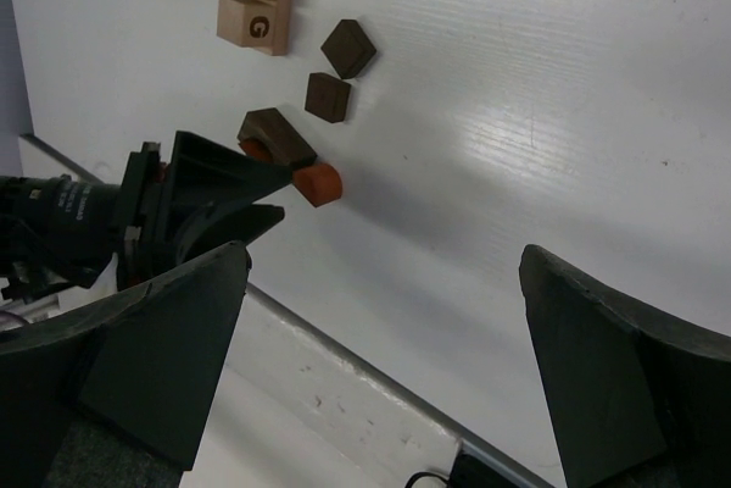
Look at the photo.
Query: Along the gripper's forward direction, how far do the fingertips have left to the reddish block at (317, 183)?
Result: Around 16.1 centimeters
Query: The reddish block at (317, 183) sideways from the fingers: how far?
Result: Left by 5.9 centimeters
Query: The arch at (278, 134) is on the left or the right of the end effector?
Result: Left
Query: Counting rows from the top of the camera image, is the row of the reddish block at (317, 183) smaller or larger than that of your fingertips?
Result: Smaller
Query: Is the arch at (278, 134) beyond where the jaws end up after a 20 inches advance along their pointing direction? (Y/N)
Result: N
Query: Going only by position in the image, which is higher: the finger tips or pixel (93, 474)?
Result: The finger tips
